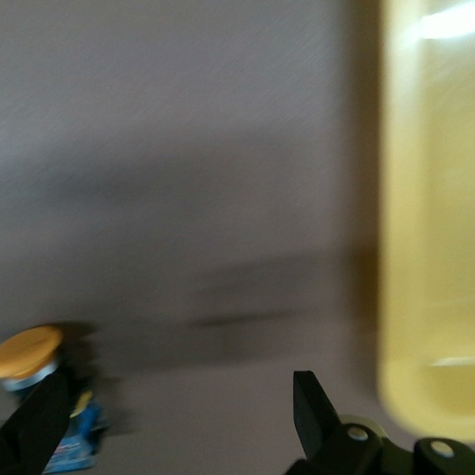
The gripper tips — how far from the yellow-orange cap at <24, 353>? about 9.2 centimetres
Aligning with the yellow tray at <451, 81>. Lateral correction? Vertical correction? right: 11.6 centimetres, up: 12.6 centimetres
How far does the hand have to reach forward to get level with the yellow tray at <451, 81>? about 1.2 centimetres
